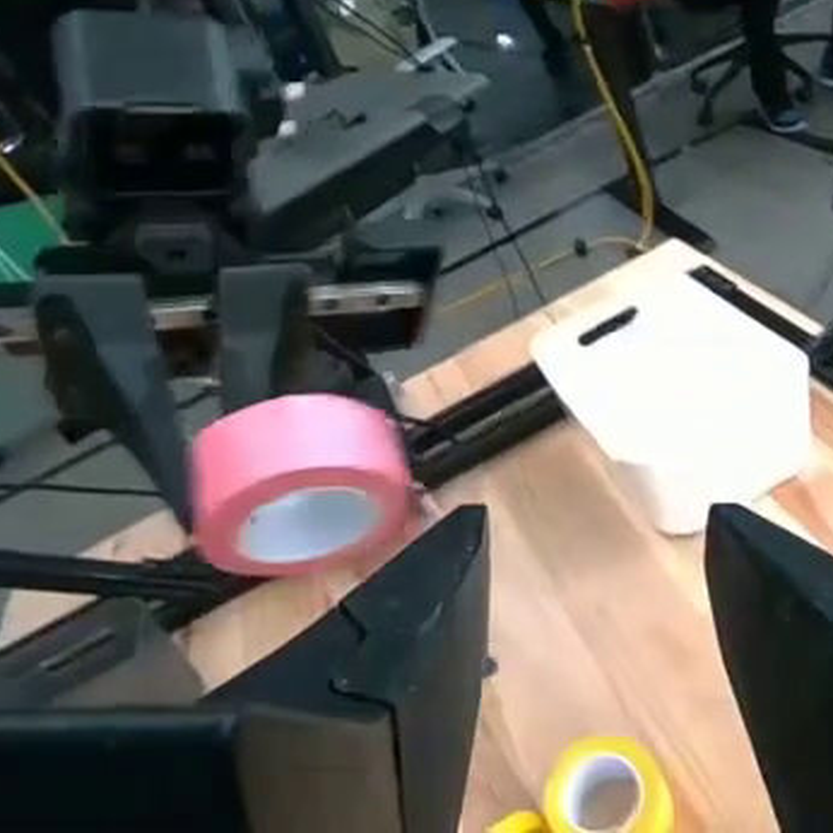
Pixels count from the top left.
Q1. If a plate must go to the right of both the pink tape roll @ (304,480) and the yellow roll @ (607,788) in the image, which one must it go beside, the pink tape roll @ (304,480) or the yellow roll @ (607,788)?
A1. the yellow roll

Q2. To separate the pink tape roll @ (304,480) from the gripper, is it good advice to move the pink tape roll @ (304,480) toward the camera image's right?
A2. no

Q3. Is it false that the yellow roll @ (607,788) is closer to the camera than the pink tape roll @ (304,480)?
A3. yes

Q4. A time-of-flight sensor at the camera times light round trips. Which gives the longer round trip: the pink tape roll @ (304,480) or the yellow roll @ (607,788)?
A4. the yellow roll

Q5. Scanning the photo from its right edge to its left, does the centre come before or after the yellow roll @ (607,788)?
A5. after

